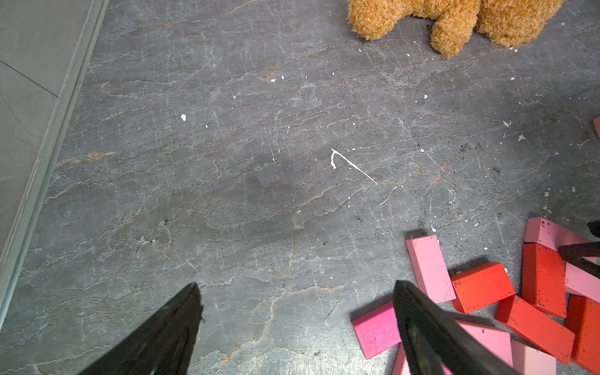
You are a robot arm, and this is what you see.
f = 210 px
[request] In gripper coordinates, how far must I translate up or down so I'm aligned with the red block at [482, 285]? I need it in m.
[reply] 0.10 m down
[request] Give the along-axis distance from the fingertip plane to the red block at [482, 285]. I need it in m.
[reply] 0.08 m
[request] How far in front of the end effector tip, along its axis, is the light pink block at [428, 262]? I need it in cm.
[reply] 9 cm
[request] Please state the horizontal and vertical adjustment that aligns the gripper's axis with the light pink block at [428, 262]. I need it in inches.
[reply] 5 in right, 3 in down
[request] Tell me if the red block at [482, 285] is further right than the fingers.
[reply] yes
